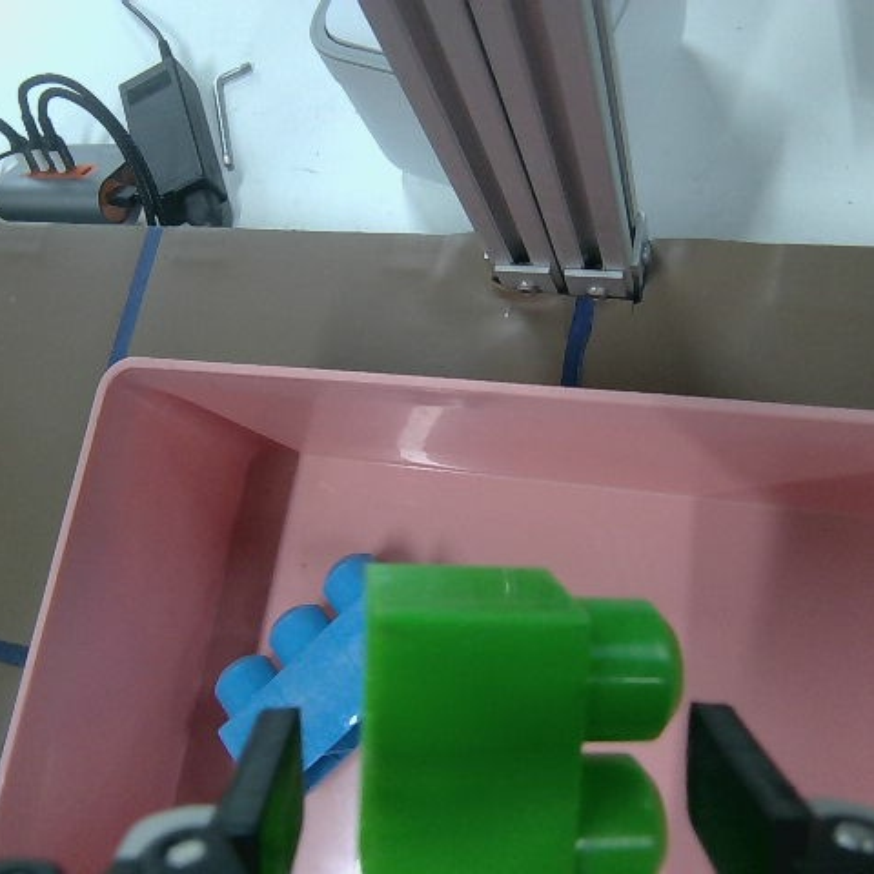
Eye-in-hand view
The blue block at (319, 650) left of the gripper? Yes
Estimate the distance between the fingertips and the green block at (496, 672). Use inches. 1.2 in
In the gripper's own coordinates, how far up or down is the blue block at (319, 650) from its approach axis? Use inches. Down 1.9 in
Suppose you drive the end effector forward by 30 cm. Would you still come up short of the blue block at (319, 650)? No
